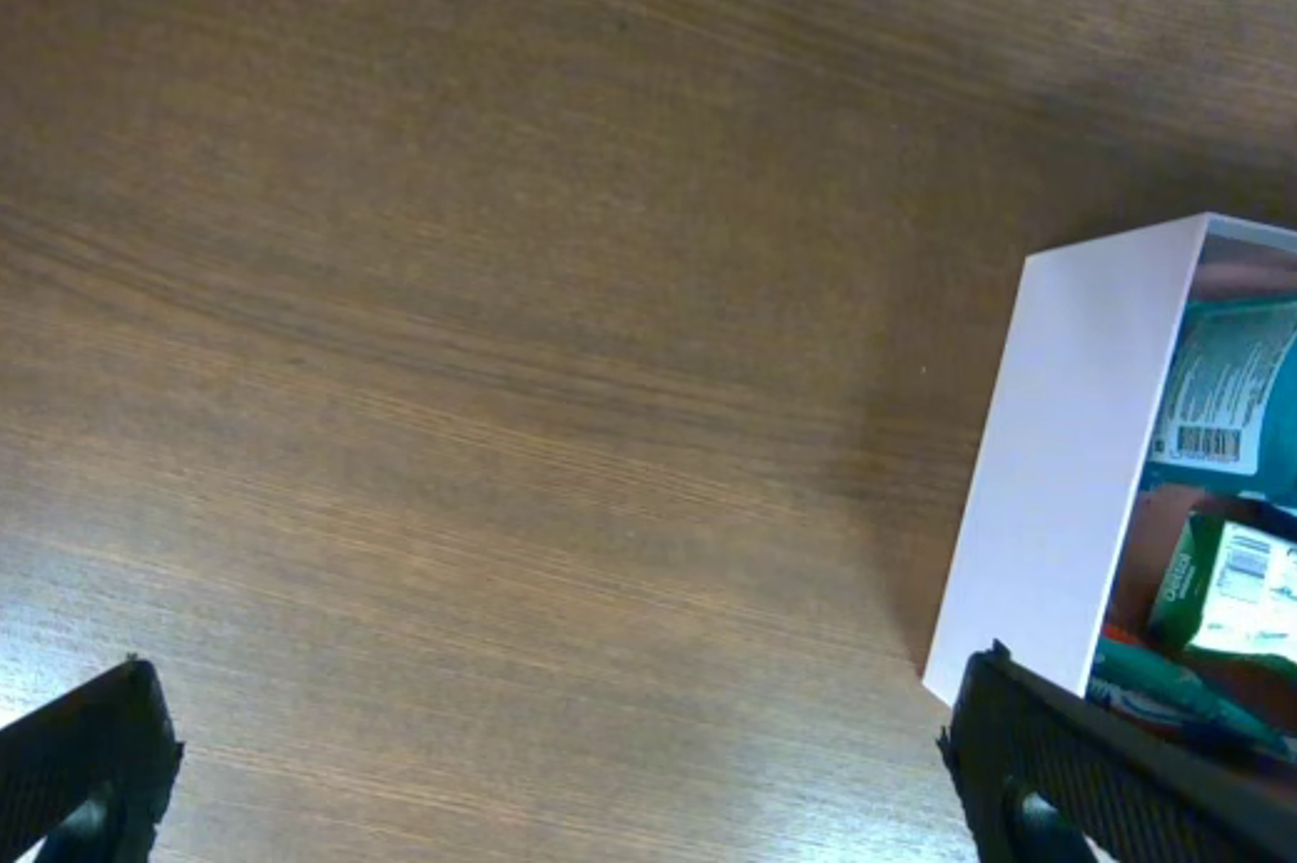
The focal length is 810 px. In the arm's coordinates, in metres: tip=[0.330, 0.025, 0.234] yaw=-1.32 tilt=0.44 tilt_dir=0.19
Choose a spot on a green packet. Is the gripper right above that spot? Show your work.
Green packet: pixel (1260, 597)
Where the gripper would land: (550, 484)
Gap right in the image ≈ 0.285 m
Gap up in the image ≈ -0.041 m
Image right, in the arm's axes = (cos(yaw), sin(yaw)) = (cos(-1.32), sin(-1.32)) = (0.248, -0.969)
Image up, in the arm's axes = (-sin(yaw), cos(yaw)) = (0.969, 0.248)
Move = gap right × image right + gap up × image up = 0.285 × (0.248, -0.969) + (-0.041) × (0.969, 0.248) = (0.031, -0.286) m
New position = tip + move = (0.330, 0.025) + (0.031, -0.286) = (0.361, -0.261) m
Length of the move = √(0.031² + (-0.286)²) = 0.288 m
Lined up (within 0.02 m)? 0.288 ≥ 0.02, so no
